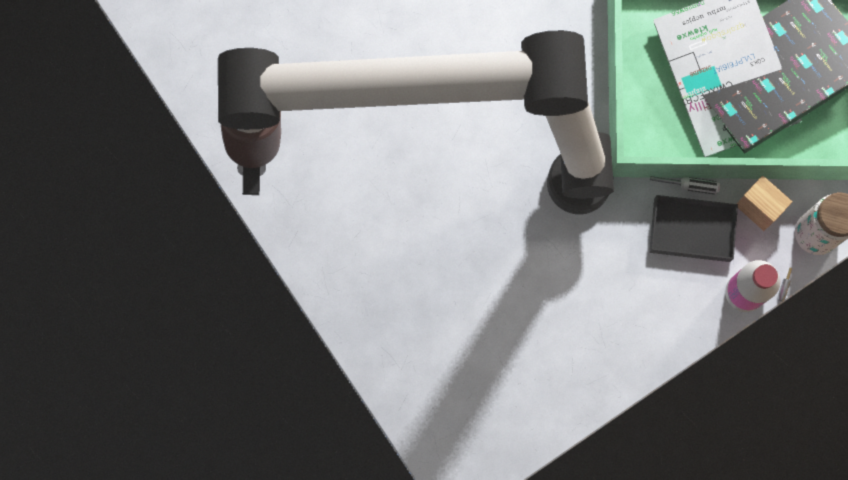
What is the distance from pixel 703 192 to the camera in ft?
6.667

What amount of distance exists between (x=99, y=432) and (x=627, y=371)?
1.057 m

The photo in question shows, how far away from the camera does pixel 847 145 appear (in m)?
2.054

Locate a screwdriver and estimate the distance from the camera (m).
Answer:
(692, 184), 2.026 m

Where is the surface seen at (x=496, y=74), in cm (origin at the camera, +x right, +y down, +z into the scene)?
(7.6, -17.4, 155.0)

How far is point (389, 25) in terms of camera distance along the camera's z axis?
2.090 meters

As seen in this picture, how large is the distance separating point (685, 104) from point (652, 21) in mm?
137

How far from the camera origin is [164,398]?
2615mm

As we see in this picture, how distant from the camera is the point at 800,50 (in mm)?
2031

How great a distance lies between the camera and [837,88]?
200.1 centimetres

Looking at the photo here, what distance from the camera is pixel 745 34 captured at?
2036 mm

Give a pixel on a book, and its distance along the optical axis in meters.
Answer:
(715,58), 2.039 meters

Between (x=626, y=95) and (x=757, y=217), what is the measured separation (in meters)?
0.249

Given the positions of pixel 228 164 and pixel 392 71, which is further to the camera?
pixel 228 164

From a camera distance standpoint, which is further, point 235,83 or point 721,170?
point 721,170

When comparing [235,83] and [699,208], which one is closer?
[235,83]

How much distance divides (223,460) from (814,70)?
1.224 metres

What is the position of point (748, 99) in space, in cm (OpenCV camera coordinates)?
(44.5, -19.3, 202.3)

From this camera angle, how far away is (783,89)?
2.017 metres
